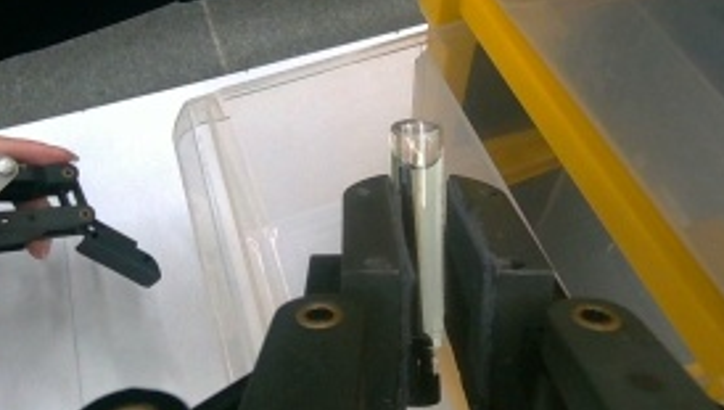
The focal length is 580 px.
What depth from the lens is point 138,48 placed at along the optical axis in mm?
1295

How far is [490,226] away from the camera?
0.284 feet

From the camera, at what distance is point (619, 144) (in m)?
0.127

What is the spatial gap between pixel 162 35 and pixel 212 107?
1272 mm

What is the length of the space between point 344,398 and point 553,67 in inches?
4.40

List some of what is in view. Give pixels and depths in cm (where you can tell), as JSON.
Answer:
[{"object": "open drawer", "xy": [257, 186], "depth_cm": 21.4}, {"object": "small clear glass tube", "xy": [418, 165]}]

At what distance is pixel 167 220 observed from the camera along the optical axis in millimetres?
372

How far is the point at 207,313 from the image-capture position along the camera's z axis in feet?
1.112

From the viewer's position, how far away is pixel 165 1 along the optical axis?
132.4 centimetres

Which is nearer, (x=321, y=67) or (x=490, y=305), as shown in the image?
(x=490, y=305)

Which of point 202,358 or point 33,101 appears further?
point 33,101

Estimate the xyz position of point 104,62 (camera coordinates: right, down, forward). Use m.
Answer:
(-0.573, -0.318, 1.275)

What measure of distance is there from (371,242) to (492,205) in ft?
0.079

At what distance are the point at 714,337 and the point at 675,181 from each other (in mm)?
31

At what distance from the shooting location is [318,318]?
7.2 centimetres

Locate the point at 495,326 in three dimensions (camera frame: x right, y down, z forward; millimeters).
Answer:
(18, 16, 76)

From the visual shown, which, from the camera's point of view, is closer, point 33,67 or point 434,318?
point 434,318

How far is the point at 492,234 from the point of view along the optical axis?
0.084 metres
